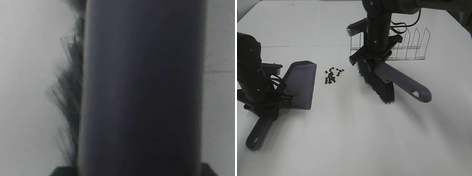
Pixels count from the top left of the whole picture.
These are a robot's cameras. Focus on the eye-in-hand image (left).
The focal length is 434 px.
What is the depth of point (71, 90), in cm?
18.6
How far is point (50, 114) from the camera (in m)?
0.185
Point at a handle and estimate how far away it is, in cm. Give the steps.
Location: (142, 64)
Edge pixels: (83, 97), (201, 101)
Span in pixels = √((201 - 83)² + (101 - 97)²) = 118 px
Actual span ≈ 3.0 cm
Distance = focal length · actual span / span in pixels = 434 · 3.0 / 118 = 11.0 cm
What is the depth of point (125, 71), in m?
0.104
